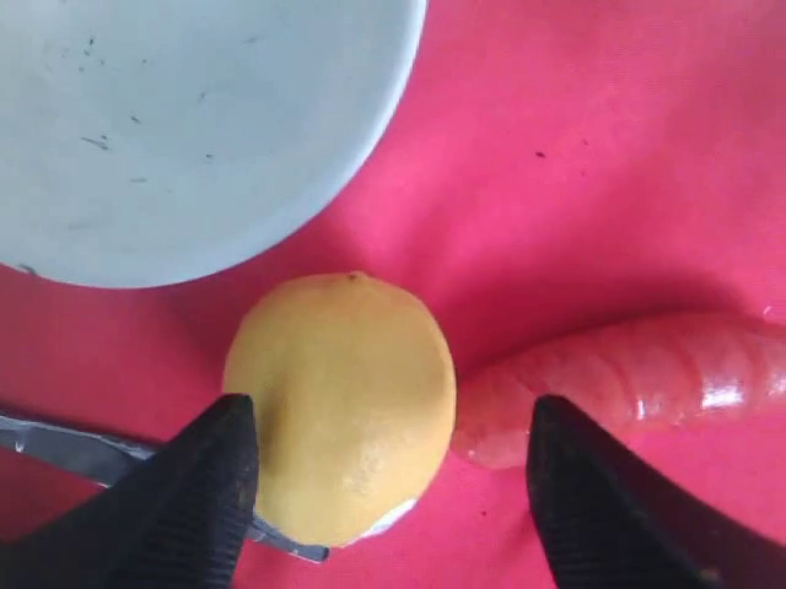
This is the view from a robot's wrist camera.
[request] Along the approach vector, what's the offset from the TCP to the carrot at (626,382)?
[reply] approx. 2.8 centimeters
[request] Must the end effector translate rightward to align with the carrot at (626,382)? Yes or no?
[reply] yes
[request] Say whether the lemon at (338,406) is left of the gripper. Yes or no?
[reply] yes
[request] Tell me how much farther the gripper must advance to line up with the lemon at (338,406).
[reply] approx. 0.6 centimeters
